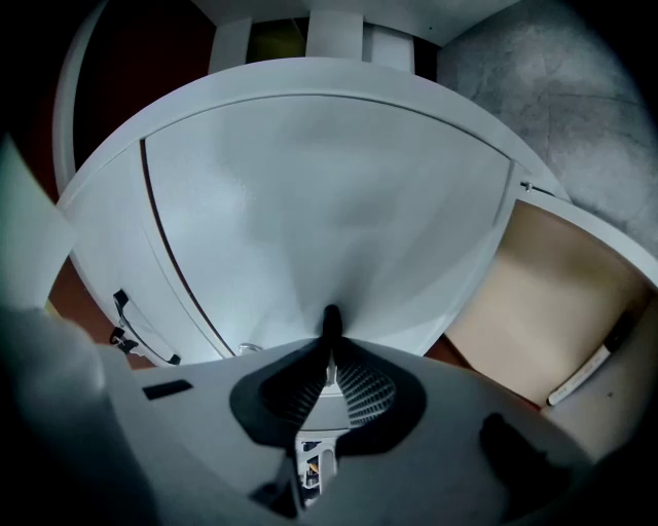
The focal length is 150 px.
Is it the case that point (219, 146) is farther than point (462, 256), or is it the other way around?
point (462, 256)

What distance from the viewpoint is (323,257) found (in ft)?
0.215

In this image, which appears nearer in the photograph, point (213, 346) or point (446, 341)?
point (213, 346)

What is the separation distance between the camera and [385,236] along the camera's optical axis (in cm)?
6.2

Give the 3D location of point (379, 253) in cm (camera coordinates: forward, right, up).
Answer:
(6.6, 2.1, 0.4)

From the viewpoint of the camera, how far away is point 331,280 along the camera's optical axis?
73 millimetres

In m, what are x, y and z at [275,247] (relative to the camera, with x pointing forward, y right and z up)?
(0.061, -0.024, 0.007)

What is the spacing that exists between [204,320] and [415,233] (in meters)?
0.136

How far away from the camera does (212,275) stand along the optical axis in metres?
0.066

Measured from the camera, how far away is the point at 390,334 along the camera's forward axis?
4.10 inches

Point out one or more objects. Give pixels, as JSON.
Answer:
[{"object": "pen", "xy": [591, 365]}]

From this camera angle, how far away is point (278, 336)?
0.315 feet

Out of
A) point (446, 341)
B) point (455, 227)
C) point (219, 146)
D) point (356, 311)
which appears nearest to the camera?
point (219, 146)

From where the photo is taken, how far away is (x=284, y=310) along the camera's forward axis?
3.23 inches

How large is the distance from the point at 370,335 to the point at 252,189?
0.358ft

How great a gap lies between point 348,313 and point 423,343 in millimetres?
89

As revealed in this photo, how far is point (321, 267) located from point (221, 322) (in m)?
0.080

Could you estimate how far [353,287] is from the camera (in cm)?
7.6
